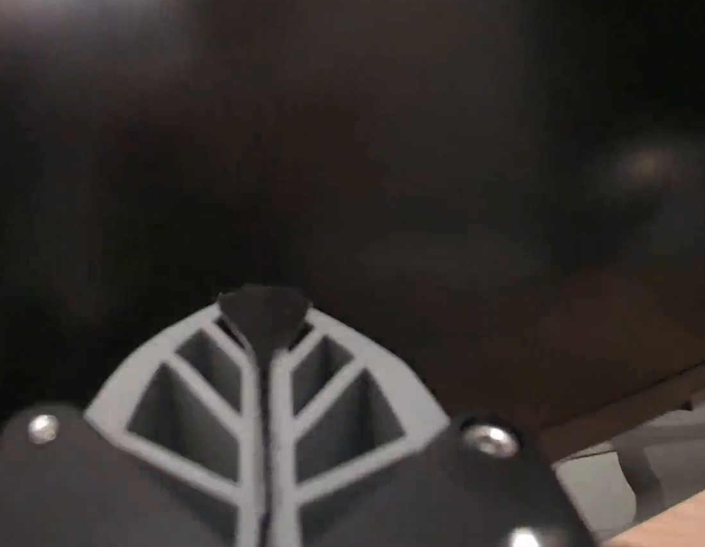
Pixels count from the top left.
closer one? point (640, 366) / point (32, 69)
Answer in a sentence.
Point (640, 366) and point (32, 69) differ in depth, and the closer of them is point (32, 69).
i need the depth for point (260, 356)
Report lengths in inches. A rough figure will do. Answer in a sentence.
The camera sees point (260, 356) at a depth of 4 in.
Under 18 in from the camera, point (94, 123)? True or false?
true
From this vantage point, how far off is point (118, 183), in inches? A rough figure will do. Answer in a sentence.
The range from the camera to point (118, 183) is 7 in.
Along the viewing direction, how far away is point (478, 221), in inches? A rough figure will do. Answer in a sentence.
The picture puts point (478, 221) at a depth of 10 in.
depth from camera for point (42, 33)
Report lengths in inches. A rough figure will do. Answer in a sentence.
Point (42, 33) has a depth from the camera of 7 in.
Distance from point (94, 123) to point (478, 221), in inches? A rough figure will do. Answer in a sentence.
Point (478, 221) and point (94, 123) are 6 in apart.
